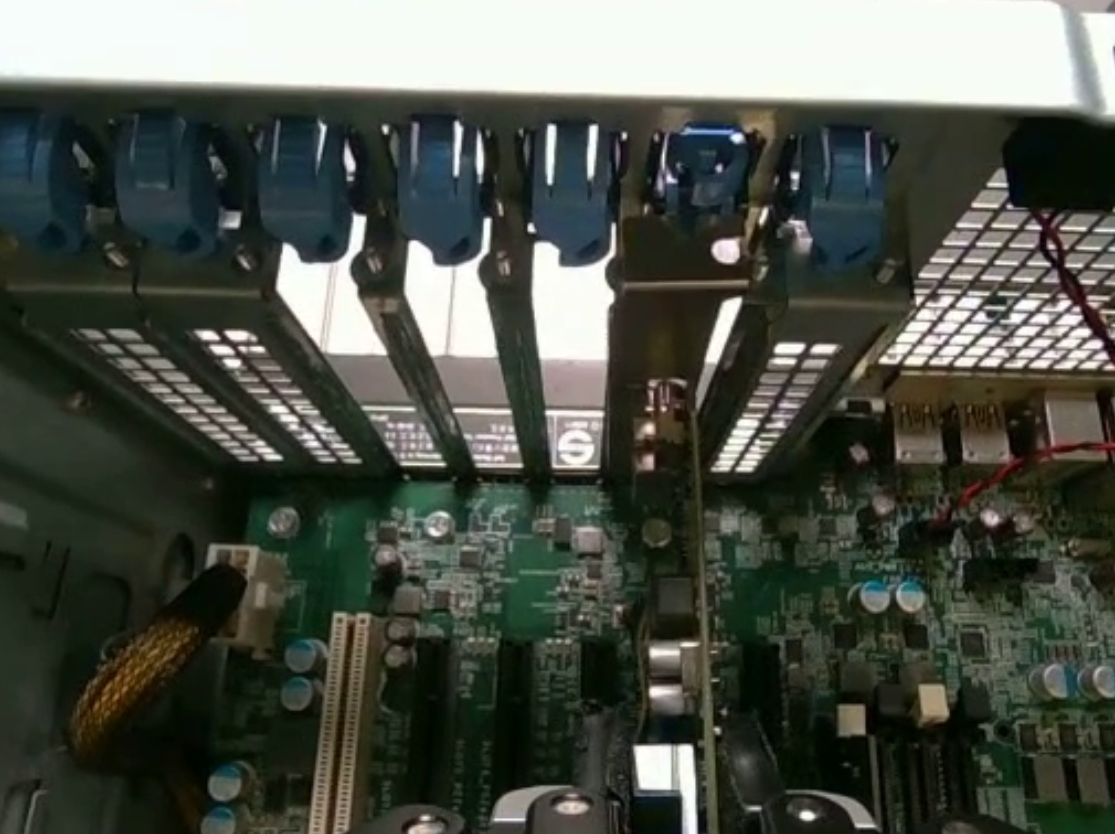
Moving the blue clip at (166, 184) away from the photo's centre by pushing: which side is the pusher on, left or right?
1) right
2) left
1)
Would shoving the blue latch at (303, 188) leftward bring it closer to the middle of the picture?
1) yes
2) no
2)
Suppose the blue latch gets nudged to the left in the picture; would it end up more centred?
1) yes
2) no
2)
